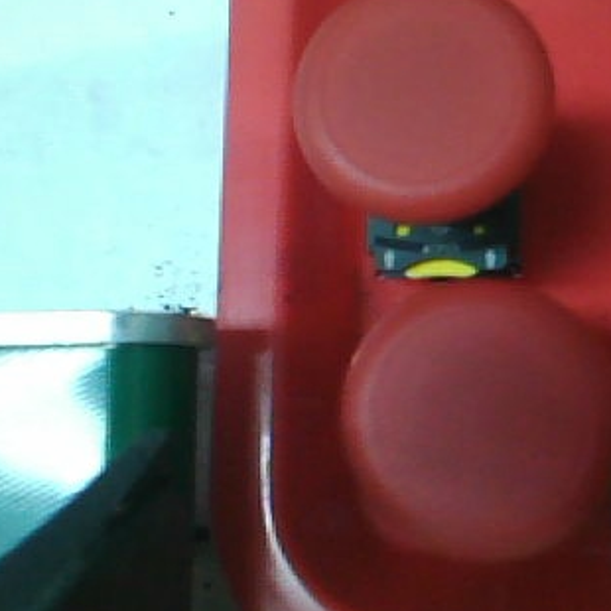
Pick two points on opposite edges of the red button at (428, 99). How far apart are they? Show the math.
Actual size ≈ 3.8 cm
Endpoints: (294, 99), (550, 99)
Size in the image = 550 − 294 = 256 px
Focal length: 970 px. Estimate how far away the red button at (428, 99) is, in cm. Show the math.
Depth = focal length × actual size / size in the image = 970 × 3.8 / 256 = 14.4 cm
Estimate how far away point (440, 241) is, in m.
0.175
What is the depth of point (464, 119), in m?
0.142
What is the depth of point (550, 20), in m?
0.225
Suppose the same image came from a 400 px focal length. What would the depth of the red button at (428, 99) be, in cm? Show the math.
Depth = focal length × actual size / size in the image = 400 × 3.8 / 256 = 5.9 cm
